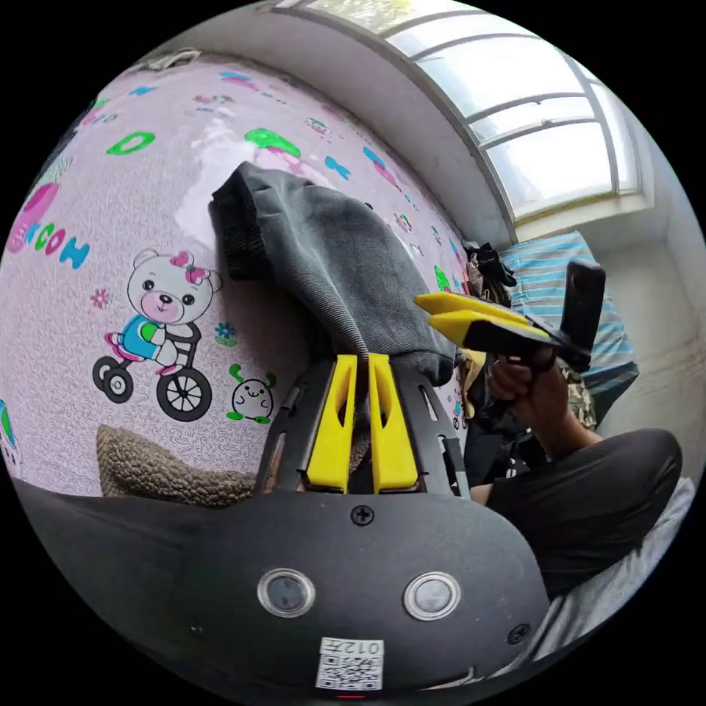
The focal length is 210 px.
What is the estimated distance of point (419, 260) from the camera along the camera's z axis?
26.04 inches

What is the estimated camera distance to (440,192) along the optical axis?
1223 mm

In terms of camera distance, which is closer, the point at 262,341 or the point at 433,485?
the point at 433,485

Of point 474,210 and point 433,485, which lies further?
point 474,210

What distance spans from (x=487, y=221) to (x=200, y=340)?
2192 mm

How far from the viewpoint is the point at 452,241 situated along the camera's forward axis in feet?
3.896

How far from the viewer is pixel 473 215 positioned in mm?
1366

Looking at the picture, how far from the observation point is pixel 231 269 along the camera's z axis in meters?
0.224

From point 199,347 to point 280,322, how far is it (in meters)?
0.113

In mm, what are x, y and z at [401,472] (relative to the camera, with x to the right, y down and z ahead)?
(16, 40, 65)

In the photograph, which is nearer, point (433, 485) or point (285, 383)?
point (433, 485)

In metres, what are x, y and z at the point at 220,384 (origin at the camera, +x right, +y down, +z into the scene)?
(-0.158, 0.030, 0.209)

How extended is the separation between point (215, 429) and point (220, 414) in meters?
0.019

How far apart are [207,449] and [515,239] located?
251.6cm

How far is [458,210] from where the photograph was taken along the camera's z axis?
135.6cm

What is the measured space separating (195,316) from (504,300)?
5.145 feet

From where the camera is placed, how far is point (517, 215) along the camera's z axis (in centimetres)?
136.9

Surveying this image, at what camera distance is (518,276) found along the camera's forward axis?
1.398 metres

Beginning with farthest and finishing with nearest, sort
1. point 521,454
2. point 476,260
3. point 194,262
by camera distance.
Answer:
point 476,260
point 521,454
point 194,262

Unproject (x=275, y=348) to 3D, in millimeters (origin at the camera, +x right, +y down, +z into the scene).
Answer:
(-107, -14, 262)

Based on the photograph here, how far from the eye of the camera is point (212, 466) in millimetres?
180

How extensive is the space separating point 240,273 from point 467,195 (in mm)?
1858

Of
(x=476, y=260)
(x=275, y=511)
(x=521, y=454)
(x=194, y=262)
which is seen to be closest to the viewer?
(x=275, y=511)
